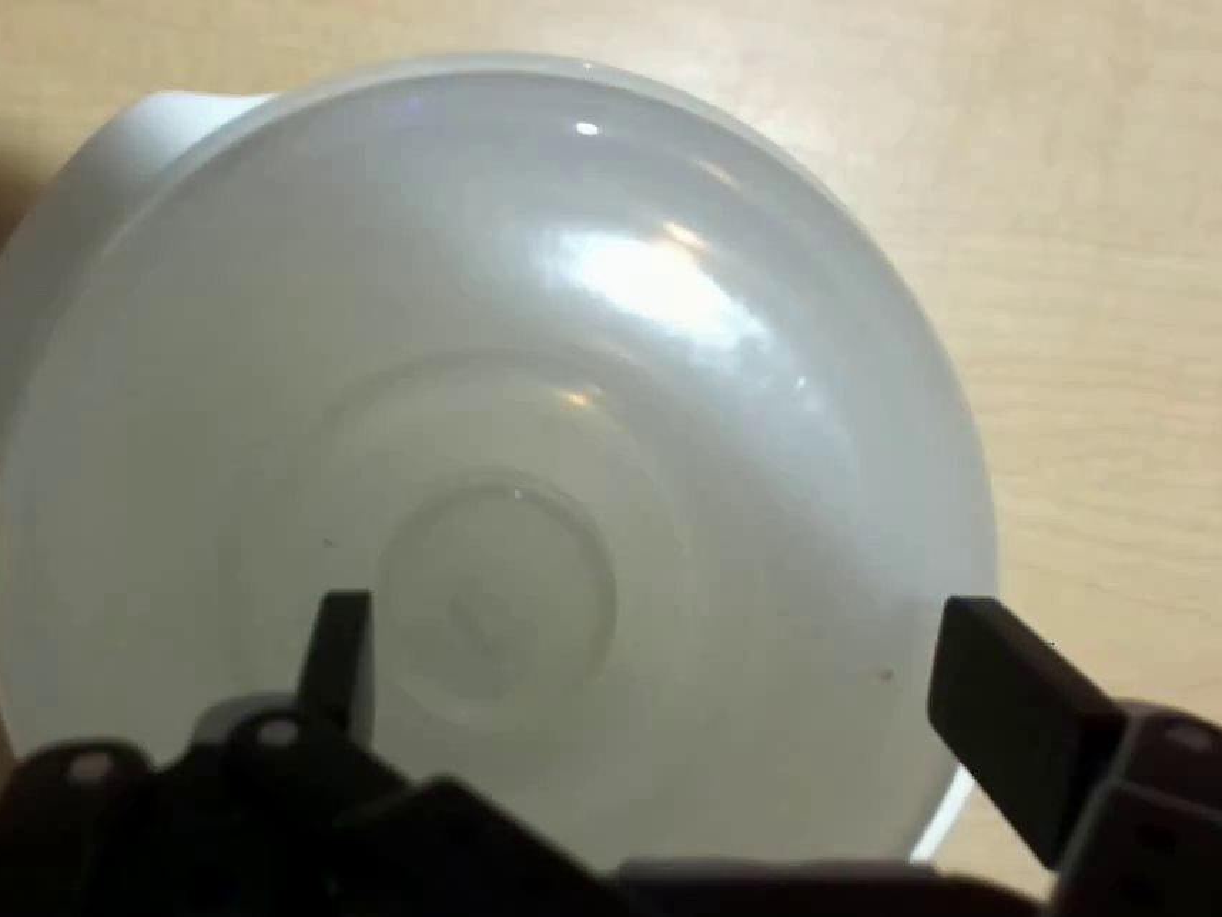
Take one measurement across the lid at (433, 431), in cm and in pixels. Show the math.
True span ≈ 16.8 cm
Opposite edges: (46, 354), (992, 544)
Span in pixels = √((992 − 46)² + (544 − 354)²) = 965 px
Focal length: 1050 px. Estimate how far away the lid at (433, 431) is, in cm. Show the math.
Depth = focal length × true span ÷ span in pixels = 1050 × 16.8 ÷ 965 = 18.3 cm
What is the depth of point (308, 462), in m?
0.180
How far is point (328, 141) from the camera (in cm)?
17.2
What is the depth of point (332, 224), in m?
0.174
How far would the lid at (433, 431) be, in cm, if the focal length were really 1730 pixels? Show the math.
Depth = focal length × true span ÷ span in pixels = 1730 × 16.8 ÷ 965 = 30.1 cm
